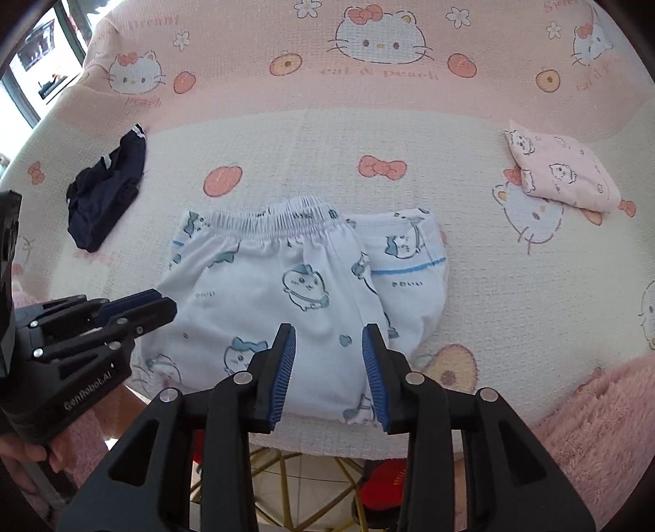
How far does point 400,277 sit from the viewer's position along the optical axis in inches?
8.68

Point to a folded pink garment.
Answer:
(561,172)

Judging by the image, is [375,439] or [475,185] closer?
[375,439]

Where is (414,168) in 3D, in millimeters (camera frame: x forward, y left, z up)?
(295, -115, 140)

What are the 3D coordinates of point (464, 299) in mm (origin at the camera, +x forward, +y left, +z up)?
(222, -135, -23)

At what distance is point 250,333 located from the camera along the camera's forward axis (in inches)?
7.70

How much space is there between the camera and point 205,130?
39.4 cm

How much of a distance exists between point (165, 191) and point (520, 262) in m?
0.512

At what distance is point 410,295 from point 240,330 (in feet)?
0.484

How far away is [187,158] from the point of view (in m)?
0.362

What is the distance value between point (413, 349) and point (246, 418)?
16.4 cm

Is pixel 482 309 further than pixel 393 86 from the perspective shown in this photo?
No

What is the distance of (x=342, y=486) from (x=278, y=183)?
34.68 inches

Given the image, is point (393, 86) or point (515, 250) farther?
point (393, 86)

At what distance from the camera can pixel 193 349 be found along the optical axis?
192 millimetres

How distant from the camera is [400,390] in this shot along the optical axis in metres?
0.076

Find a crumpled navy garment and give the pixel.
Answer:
(107, 201)

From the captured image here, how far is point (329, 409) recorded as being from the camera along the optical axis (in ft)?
0.558

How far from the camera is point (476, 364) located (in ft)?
0.642
